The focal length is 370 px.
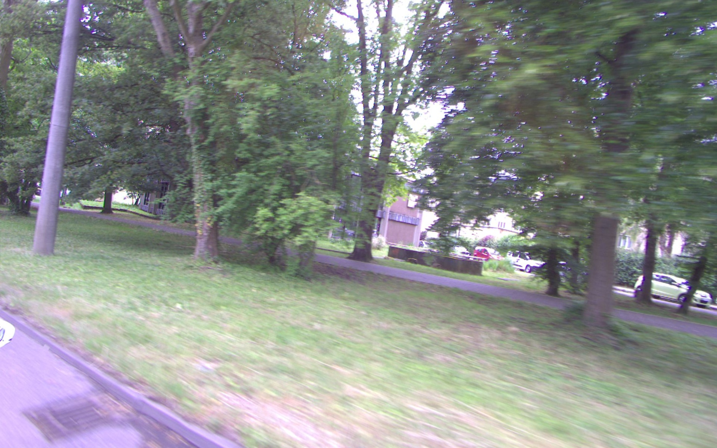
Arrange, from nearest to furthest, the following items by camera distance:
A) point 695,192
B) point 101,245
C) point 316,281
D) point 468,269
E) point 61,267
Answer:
point 695,192 < point 61,267 < point 316,281 < point 101,245 < point 468,269

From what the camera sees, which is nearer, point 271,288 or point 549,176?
point 549,176

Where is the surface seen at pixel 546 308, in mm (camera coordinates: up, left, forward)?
(-1851, -4808, 9528)

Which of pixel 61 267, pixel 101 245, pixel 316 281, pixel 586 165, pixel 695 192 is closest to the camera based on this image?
pixel 695 192

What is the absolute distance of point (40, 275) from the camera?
19.7 feet

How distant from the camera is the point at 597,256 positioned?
276 inches

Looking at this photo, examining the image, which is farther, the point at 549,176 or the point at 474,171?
the point at 474,171

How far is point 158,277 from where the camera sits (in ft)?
24.4

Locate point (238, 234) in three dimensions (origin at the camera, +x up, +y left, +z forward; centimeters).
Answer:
(-1, 349, 1058)

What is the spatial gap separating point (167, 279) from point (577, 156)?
292 inches

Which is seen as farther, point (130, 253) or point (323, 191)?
point (130, 253)

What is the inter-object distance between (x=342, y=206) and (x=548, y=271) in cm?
845

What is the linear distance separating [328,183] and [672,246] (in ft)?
103

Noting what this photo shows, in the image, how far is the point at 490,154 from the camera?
5.42m

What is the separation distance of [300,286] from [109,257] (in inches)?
192

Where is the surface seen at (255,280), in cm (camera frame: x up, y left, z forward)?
(-105, 247, 868)

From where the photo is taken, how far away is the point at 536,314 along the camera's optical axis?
29.5 feet

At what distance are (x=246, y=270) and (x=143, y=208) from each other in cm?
3764

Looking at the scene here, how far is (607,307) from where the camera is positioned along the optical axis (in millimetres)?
6938

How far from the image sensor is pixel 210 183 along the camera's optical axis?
30.8 ft

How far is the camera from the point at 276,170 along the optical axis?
9.20 m

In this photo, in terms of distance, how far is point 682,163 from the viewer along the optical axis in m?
4.32

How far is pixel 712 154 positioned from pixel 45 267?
396 inches
